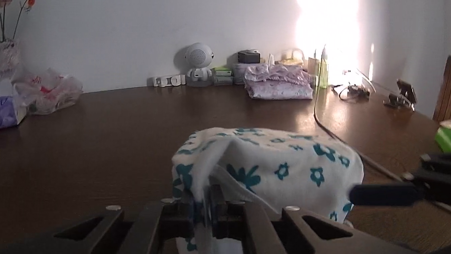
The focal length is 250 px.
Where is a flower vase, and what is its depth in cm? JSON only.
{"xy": [4, 53], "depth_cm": 61.9}
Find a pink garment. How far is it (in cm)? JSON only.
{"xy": [266, 82], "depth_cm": 58.5}
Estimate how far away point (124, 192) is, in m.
0.271
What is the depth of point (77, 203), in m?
0.249
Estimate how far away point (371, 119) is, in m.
0.443
